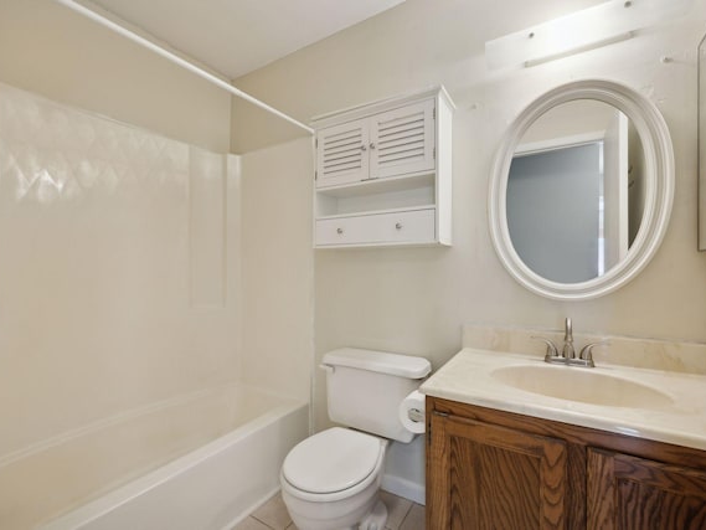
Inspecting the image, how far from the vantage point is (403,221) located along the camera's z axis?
61.4 inches

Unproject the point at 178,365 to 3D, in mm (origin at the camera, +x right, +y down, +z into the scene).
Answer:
(-1112, 637, 2108)

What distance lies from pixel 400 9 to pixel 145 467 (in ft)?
9.32

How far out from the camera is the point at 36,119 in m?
1.52

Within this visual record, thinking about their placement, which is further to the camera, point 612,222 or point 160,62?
point 160,62

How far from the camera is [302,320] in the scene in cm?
213

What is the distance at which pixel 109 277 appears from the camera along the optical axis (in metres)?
1.81

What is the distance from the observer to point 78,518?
109cm

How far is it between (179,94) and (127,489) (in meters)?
2.22

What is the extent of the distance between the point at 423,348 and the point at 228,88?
59.3 inches

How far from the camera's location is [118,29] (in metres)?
1.10

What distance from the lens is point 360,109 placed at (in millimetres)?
1649

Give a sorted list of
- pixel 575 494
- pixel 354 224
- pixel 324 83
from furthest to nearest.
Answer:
pixel 324 83 > pixel 354 224 > pixel 575 494

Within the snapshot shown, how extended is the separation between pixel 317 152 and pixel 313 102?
0.51m

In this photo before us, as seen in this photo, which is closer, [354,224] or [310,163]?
[354,224]

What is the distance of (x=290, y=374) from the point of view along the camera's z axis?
2.18 meters

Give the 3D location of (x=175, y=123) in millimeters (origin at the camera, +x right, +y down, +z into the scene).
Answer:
(-1169, -931, 2184)

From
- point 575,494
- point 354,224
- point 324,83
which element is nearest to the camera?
point 575,494

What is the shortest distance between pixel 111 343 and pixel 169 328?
0.32 meters

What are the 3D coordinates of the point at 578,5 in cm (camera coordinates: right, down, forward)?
(92, -106, 139)

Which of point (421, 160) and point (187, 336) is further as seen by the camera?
point (187, 336)

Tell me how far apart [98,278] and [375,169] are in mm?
1561

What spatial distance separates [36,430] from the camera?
154 centimetres
